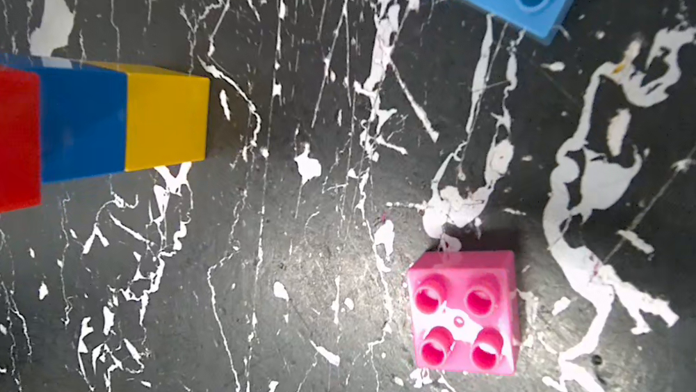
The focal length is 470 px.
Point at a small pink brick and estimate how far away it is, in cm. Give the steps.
Pixel: (461, 286)
Opposite edges: (410, 314), (516, 312)
Span in the image = sqrt((516 - 410)^2 + (314 - 312)^2) = 106 px
Real span ≈ 3.2 cm
Depth = focal length * real span / span in the image = 470 * 3.2 / 106 = 14.2 cm
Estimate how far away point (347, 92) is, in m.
0.17
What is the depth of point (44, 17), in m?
0.22
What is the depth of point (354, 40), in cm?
16.3
